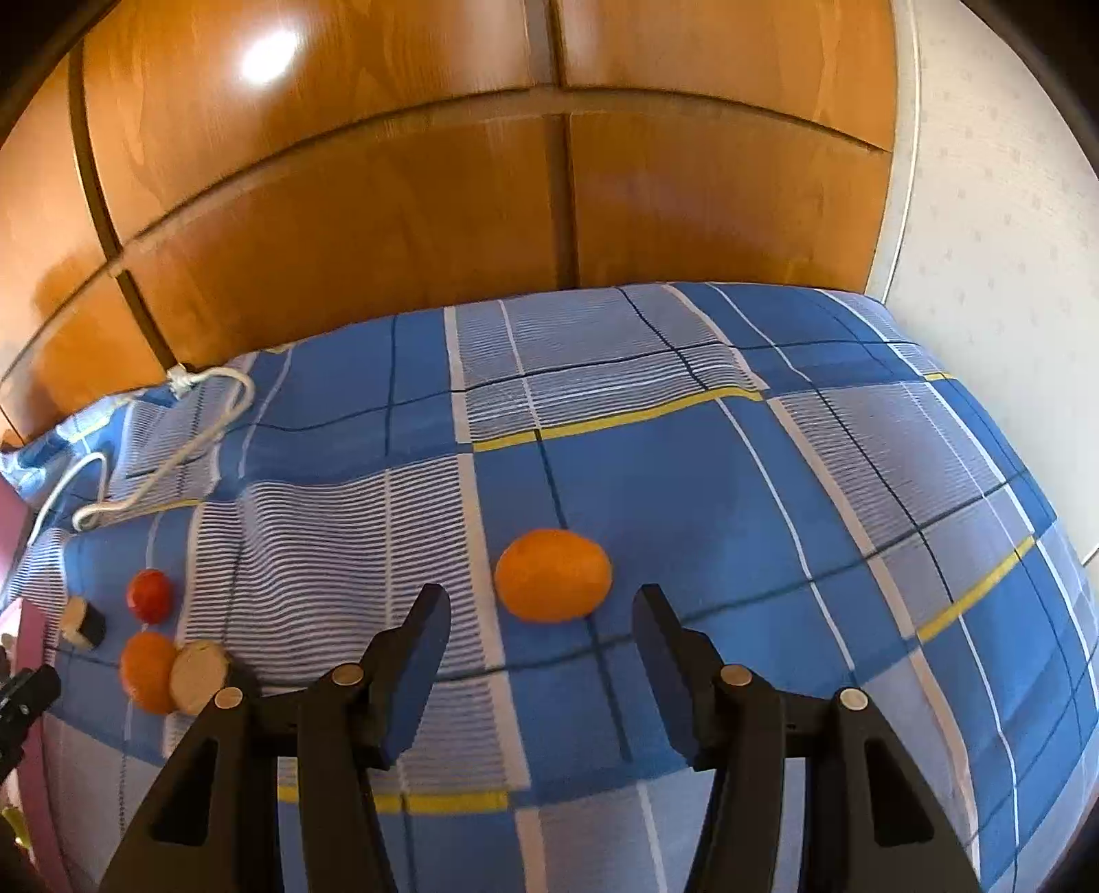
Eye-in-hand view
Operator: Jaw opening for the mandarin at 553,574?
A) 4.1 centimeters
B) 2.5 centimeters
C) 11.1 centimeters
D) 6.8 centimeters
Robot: A)
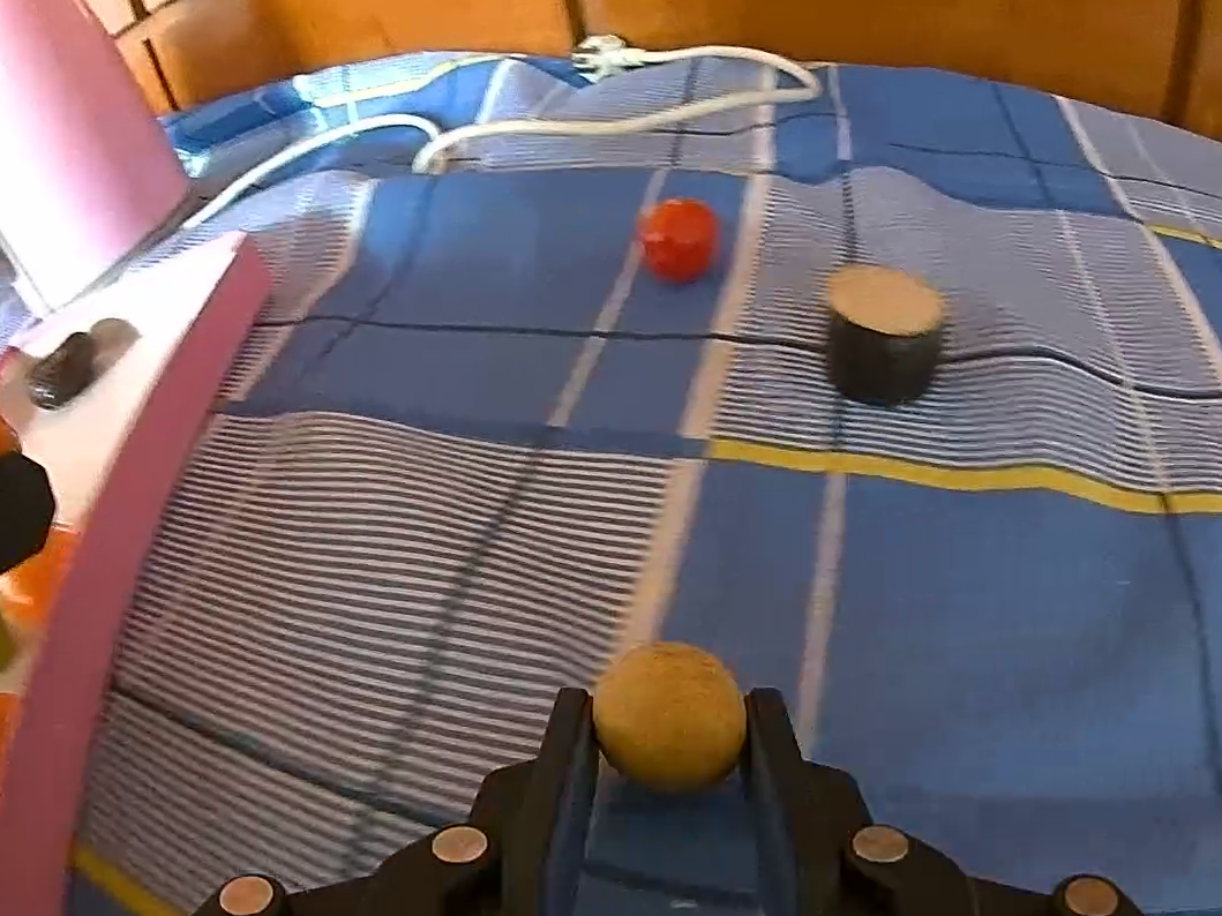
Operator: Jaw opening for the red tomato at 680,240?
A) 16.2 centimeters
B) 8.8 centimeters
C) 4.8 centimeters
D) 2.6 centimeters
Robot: D)
